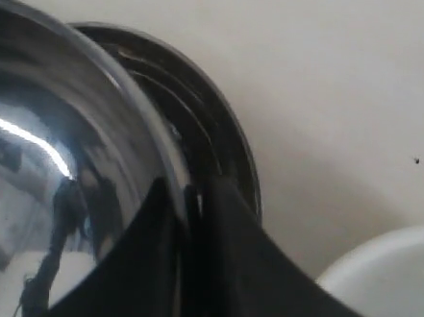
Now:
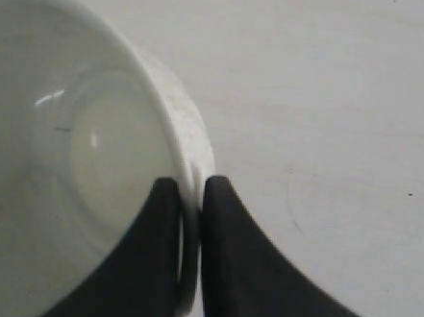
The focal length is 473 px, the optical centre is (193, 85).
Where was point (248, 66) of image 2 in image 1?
out of view
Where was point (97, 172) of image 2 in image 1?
out of view
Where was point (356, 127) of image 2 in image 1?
out of view
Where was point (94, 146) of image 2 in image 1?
out of view
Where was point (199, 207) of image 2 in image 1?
on the gripper
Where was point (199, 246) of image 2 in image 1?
on the gripper
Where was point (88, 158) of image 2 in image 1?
out of view
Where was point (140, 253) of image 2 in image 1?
on the gripper
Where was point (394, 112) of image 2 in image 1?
out of view
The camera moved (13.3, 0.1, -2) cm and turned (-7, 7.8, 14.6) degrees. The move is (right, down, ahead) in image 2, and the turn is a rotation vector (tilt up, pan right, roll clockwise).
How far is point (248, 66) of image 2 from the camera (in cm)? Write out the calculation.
In image 1: out of view, so can't triangulate
Depth ~ 23.4 cm
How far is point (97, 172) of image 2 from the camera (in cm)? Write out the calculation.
In image 1: out of view, so can't triangulate
Depth ~ 18.3 cm
